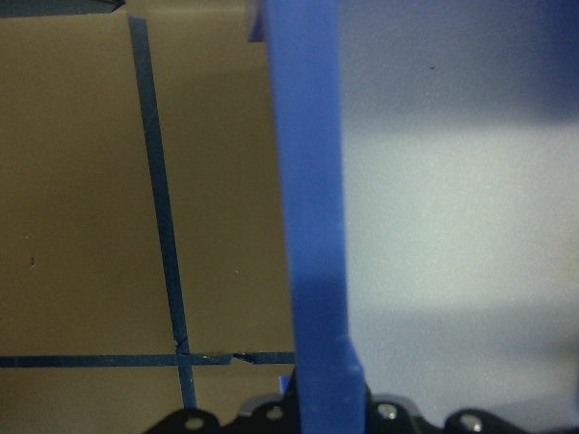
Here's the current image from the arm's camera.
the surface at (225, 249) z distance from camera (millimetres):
306
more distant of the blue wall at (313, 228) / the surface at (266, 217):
surface at (266, 217)
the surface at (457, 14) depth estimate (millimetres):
247
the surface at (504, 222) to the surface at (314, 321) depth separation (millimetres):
188
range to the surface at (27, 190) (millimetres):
298
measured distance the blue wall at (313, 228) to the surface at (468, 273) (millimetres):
238
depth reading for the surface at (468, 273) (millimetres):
298
